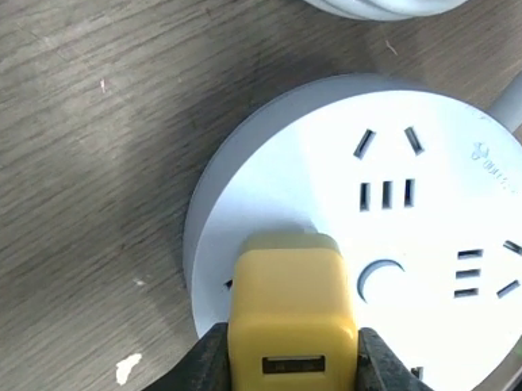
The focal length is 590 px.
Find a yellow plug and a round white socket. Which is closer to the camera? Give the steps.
Yellow plug: at (292, 329), depth ≈ 11.3 cm
Round white socket: at (372, 163), depth ≈ 14.7 cm
Depths: 11.3 < 14.7
Closer: yellow plug
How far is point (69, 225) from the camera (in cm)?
15.1
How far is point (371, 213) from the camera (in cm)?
15.3
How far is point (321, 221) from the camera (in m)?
0.151
